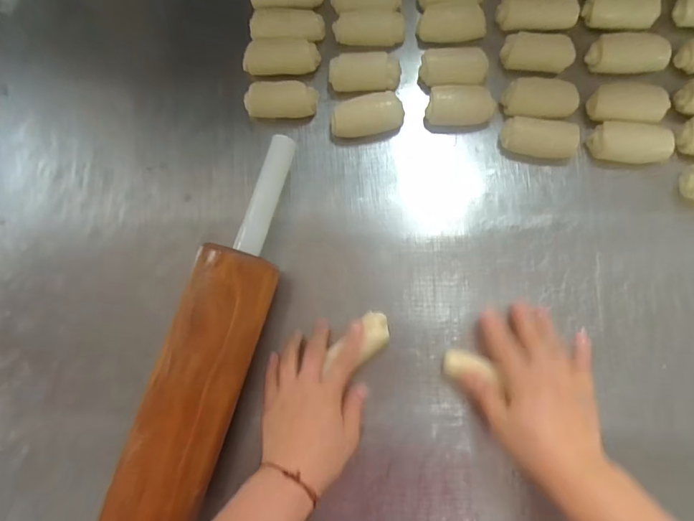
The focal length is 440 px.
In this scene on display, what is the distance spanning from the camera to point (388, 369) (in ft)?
1.436

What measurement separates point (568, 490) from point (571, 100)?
1.148ft

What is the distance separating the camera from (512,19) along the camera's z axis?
1.498 feet

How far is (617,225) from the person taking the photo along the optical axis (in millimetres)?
441

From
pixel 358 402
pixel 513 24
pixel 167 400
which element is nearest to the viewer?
pixel 167 400

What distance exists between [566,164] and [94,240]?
498mm

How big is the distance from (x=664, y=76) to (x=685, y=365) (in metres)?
0.292

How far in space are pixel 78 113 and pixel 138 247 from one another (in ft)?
0.555

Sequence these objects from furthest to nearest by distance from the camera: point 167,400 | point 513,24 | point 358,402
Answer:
point 513,24 > point 358,402 > point 167,400

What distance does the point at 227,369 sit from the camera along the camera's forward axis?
38.4cm

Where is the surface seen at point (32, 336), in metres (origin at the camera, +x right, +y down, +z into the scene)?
(-0.328, 0.079, 0.460)

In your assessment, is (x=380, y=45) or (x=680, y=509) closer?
(x=680, y=509)

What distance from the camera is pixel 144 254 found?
461 millimetres

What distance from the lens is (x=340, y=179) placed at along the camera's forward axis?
1.537 ft

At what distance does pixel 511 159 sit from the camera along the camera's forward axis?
460 millimetres

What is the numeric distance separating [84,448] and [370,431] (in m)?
0.279

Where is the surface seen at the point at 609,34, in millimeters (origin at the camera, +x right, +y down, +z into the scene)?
(261, -225, 438)

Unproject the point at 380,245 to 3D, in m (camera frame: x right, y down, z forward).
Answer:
(0.034, -0.016, 0.455)

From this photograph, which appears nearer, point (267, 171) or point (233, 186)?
point (267, 171)

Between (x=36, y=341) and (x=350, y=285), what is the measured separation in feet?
1.090

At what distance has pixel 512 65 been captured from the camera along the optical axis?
456 millimetres

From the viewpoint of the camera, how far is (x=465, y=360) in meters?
0.409

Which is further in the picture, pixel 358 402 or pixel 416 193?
pixel 416 193
